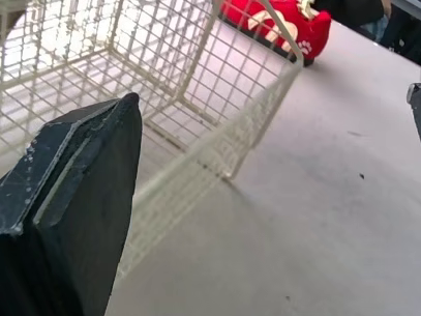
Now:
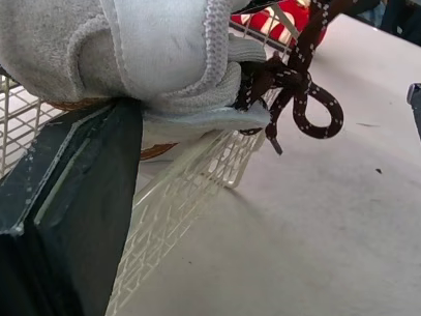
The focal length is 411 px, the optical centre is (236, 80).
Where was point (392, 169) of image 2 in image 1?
[375, 175]
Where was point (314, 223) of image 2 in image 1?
[299, 217]
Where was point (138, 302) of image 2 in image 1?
[141, 269]
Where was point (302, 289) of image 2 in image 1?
[283, 272]
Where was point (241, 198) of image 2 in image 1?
[236, 190]
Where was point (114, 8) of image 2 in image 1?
moved
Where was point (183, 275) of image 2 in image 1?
[181, 251]
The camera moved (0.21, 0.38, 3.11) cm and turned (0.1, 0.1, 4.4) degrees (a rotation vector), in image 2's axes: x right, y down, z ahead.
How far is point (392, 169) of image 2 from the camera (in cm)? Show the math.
Same point in image 1: (375, 175)
Lens distortion: small
Corrected for the turn = (375, 175) rotated by (-0.1, -0.1, -4.4) degrees = (381, 165)
Parallax in x = 381 − 392 = -11 px
Pixels from centre = 381 − 236 = 145 px
Depth = (focal length × move right − pixels from centre × move ahead) / parallax = (411 × 0.21 − 145 × 3.11) / (-11) = (86.31 − 450.95) / (-11) = -364.64 / (-11) = 33.1 cm
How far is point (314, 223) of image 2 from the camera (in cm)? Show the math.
Same point in image 1: (299, 217)
Lens distortion: small
Corrected for the turn = (299, 217) rotated by (-0.1, -0.1, -4.4) degrees = (309, 213)
Parallax in y = 213 − 223 = -10 px
Pixels from centre = 213 − 80 = 133 px
Depth = (focal length × move down − pixels from centre × move ahead) / parallax = (411 × 0.38 − 133 × 3.11) / (-10) = (156.18 − 413.63) / (-10) = -257.45 / (-10) = 25.7 cm
